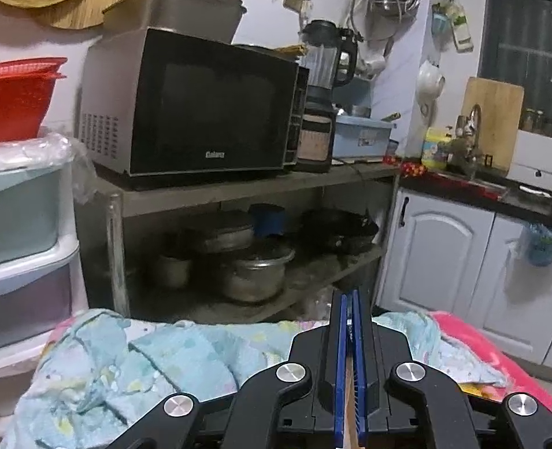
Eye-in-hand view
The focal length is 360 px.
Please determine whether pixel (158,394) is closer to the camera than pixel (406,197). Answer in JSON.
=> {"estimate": true}
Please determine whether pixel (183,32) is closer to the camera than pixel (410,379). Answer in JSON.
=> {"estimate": false}
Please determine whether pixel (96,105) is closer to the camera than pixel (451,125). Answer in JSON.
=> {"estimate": true}
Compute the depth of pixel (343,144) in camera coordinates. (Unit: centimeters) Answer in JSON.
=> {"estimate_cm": 115.8}
